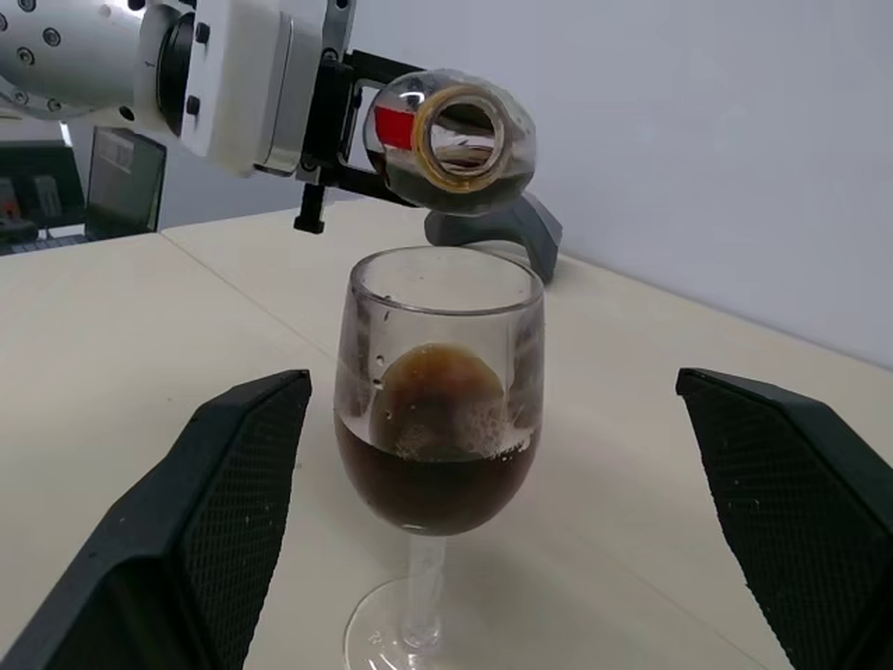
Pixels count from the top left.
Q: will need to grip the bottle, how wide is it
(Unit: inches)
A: 2.3 in
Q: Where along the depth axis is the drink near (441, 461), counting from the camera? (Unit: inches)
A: 6.5 in
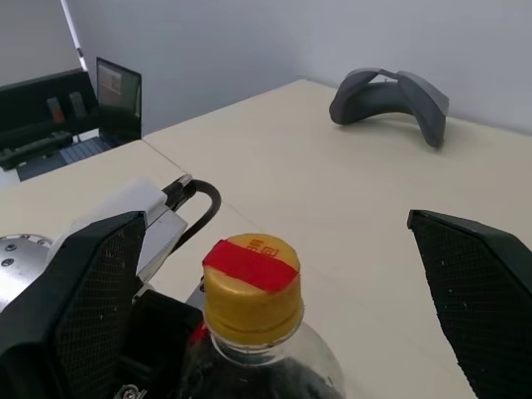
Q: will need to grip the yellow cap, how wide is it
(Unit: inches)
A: 0.9 in
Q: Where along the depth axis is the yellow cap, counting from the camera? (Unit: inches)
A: 3.6 in
